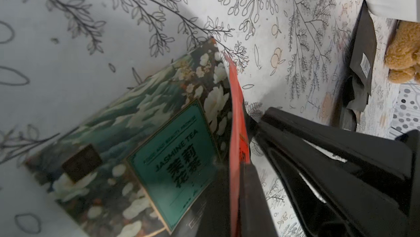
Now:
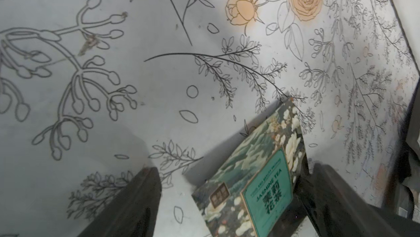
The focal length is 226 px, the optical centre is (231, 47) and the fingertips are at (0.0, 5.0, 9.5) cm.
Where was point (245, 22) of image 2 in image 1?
out of view
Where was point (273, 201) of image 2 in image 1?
[187, 171]
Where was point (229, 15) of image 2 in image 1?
out of view
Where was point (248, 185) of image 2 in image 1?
[139, 149]
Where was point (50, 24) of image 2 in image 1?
out of view
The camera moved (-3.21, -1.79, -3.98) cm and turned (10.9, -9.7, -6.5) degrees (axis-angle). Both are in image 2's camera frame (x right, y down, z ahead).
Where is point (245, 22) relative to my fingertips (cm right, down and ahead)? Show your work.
Match in image 1: out of view, so can't triangulate
Estimated depth ≈ 12.5 cm
Right of the camera = (x − centre x) × depth ÷ focal length = (245 − 231) × 12.5 ÷ 226 = 0.8 cm
Down from the camera = (y − centre y) × depth ÷ focal length = (22 − 47) × 12.5 ÷ 226 = -1.4 cm
Offset = (right, down, depth) − fingertips = (0.8, -1.4, 12.5) − (0.0, 5.0, 9.5) = (0.8, -6.4, 3.0) cm
If I closed now, would that point be between the fingertips? no
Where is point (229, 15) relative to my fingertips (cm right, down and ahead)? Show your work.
Match in image 1: out of view, so can't triangulate
Estimated depth ≈ 11.9 cm
Right of the camera = (x − centre x) × depth ÷ focal length = (229 − 231) × 11.9 ÷ 226 = -0.1 cm
Down from the camera = (y − centre y) × depth ÷ focal length = (15 − 47) × 11.9 ÷ 226 = -1.7 cm
Offset = (right, down, depth) − fingertips = (-0.1, -1.7, 11.9) − (0.0, 5.0, 9.5) = (-0.1, -6.7, 2.4) cm
If I closed now, would that point be between the fingertips? no
